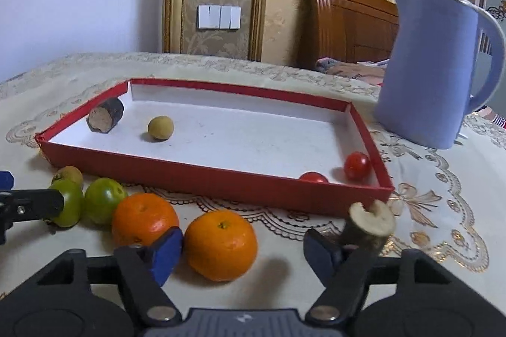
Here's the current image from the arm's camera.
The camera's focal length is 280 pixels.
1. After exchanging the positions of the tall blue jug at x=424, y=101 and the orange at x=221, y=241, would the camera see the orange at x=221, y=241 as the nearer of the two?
no
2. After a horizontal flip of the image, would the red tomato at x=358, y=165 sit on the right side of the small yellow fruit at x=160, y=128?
no
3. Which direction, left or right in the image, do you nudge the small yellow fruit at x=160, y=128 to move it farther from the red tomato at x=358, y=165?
left
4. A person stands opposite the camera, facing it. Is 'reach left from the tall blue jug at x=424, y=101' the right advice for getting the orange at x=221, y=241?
no
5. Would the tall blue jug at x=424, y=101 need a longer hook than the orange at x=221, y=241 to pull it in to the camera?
yes
